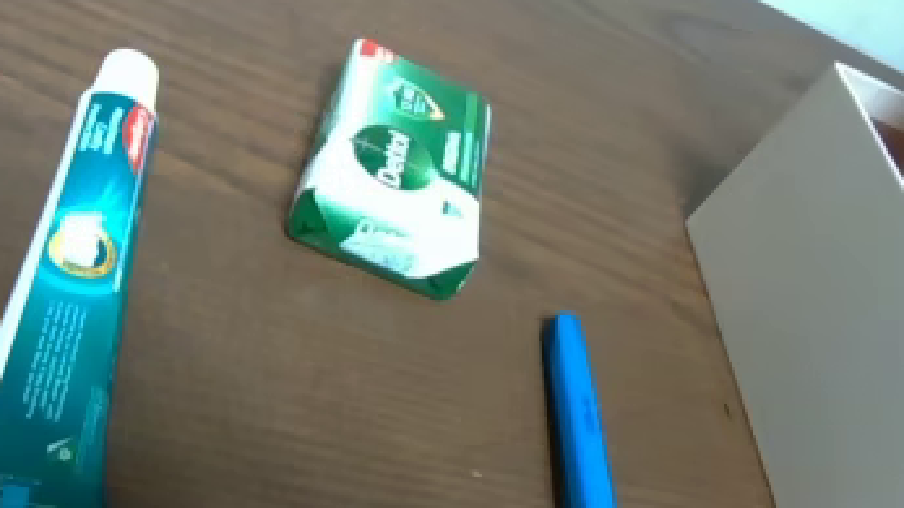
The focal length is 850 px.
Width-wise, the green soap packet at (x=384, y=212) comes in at 5 centimetres.
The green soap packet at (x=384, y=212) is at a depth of 25 centimetres.
